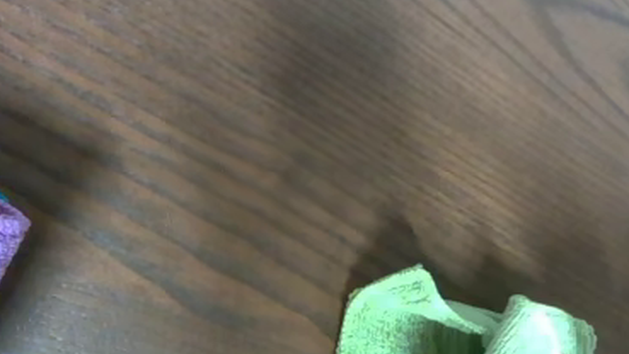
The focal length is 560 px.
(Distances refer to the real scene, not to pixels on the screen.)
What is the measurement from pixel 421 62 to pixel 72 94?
0.17 meters

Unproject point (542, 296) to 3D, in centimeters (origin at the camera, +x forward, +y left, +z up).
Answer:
(30.4, -13.2, -7.0)

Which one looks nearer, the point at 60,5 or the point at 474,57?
the point at 60,5

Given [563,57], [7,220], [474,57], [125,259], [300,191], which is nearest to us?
[7,220]

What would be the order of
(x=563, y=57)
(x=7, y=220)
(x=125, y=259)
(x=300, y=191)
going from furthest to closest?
(x=563, y=57) → (x=300, y=191) → (x=125, y=259) → (x=7, y=220)

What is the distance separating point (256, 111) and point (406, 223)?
92mm

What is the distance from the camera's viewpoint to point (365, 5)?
11.53 inches

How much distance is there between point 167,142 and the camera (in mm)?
244

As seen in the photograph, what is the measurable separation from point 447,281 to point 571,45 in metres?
0.18

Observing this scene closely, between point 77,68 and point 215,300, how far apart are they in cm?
10.9

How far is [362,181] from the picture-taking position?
0.27 m

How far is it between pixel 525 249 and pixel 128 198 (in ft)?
0.69

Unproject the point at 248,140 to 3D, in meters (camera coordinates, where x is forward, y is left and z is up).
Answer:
(0.257, 0.029, 0.016)

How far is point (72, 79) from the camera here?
23.6 cm

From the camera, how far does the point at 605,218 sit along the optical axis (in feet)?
1.09

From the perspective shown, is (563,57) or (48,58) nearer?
(48,58)

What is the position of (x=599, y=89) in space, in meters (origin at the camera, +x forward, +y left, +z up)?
(0.351, -0.190, 0.059)

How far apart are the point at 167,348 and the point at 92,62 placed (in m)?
0.12

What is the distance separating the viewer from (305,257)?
25.7 cm

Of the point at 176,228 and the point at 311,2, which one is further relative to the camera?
the point at 311,2

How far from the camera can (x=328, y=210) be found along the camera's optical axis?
26.5 cm

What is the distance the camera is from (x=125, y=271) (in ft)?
0.75

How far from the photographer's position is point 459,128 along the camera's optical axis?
302 millimetres
